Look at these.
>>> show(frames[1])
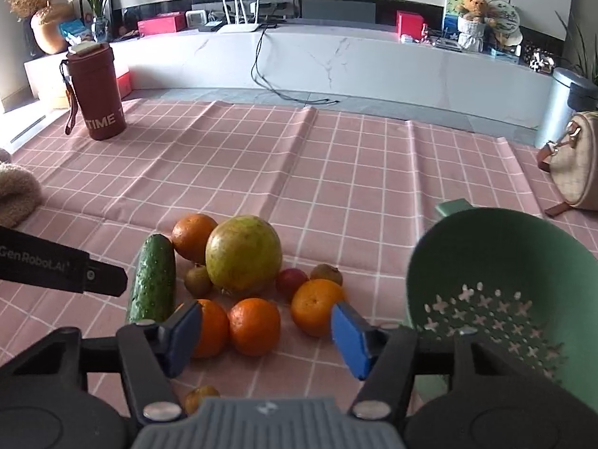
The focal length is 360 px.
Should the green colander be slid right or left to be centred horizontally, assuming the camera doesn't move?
left

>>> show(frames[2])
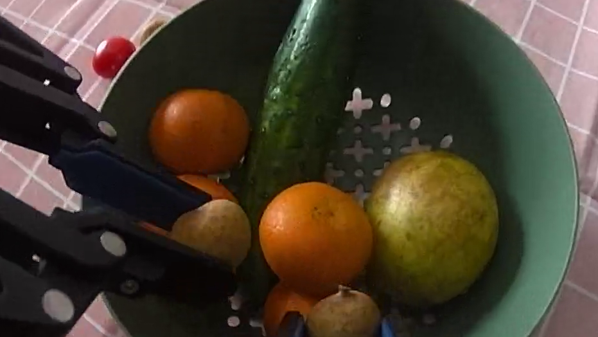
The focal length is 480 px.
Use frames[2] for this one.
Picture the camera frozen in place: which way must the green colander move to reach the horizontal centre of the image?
left

